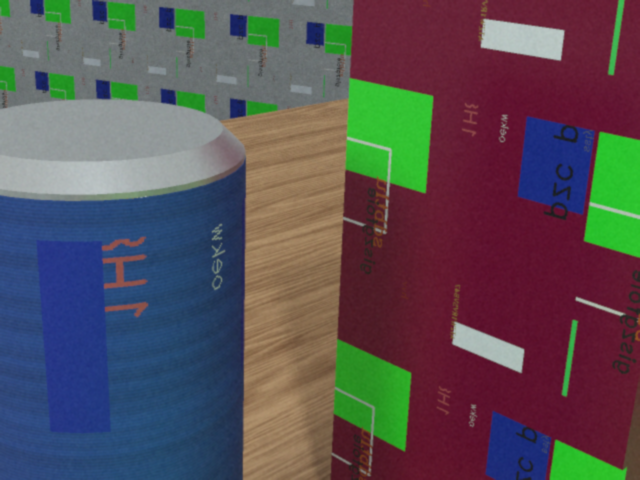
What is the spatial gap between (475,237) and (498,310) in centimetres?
1.7

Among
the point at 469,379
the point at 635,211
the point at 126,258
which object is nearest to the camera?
the point at 126,258

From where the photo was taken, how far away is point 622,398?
0.641 feet

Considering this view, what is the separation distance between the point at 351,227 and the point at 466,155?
0.04m

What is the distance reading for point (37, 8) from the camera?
3.07 metres

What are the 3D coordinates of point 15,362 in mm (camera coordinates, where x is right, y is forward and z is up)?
(-50, 154, -20)

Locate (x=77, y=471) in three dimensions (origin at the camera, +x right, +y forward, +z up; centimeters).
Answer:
(-4.1, 15.9, -3.9)

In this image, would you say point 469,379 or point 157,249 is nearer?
point 157,249

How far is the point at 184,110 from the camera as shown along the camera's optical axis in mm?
180

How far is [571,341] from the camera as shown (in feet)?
0.66

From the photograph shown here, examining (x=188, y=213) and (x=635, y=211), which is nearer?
(x=188, y=213)

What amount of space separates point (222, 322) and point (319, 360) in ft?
0.69

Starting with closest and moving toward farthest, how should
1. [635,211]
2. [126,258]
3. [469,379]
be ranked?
[126,258] < [635,211] < [469,379]

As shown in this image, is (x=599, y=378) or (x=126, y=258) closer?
(x=126, y=258)

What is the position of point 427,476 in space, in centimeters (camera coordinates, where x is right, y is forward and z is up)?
(2.7, 24.1, -6.0)

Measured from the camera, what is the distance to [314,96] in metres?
2.74

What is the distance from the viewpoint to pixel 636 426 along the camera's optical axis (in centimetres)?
19.8

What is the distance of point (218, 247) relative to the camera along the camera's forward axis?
16.0 centimetres

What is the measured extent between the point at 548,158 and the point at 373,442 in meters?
0.10

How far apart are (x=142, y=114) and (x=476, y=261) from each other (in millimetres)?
83

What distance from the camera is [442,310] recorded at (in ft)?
0.74

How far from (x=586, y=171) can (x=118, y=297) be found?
97mm

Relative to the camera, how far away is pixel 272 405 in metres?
0.34
